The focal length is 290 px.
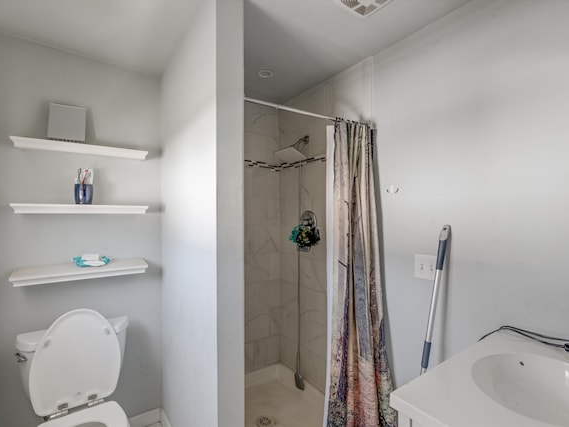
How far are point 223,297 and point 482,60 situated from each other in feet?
5.23

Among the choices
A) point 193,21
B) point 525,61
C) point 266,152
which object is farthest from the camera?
point 266,152

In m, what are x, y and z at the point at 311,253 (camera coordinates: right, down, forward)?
(0.21, 0.32, 2.30)

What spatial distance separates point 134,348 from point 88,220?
90 centimetres

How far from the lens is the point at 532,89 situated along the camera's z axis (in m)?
1.21

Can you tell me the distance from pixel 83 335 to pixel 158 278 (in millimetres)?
567

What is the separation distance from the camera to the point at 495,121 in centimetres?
131

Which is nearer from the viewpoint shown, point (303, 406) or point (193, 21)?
point (193, 21)

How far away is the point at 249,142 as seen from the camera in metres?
2.44

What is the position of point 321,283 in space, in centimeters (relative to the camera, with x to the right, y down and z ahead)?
(28, 53, 221)

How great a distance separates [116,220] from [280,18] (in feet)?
5.11

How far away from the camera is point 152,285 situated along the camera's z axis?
6.52 feet

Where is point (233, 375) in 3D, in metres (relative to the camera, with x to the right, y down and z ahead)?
(-0.23, 0.71, 1.27)

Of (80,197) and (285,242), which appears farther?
(285,242)

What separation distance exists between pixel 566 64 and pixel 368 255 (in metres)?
1.15

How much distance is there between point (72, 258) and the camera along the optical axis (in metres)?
1.72

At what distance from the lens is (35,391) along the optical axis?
138 centimetres

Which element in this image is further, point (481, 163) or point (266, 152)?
point (266, 152)

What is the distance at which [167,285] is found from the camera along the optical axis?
1887 mm

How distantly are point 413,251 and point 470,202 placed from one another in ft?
1.25

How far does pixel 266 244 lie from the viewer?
2524 mm

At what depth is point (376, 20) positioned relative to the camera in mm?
1498

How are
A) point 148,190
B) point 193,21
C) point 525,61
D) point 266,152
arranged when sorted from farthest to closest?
point 266,152 → point 148,190 → point 193,21 → point 525,61
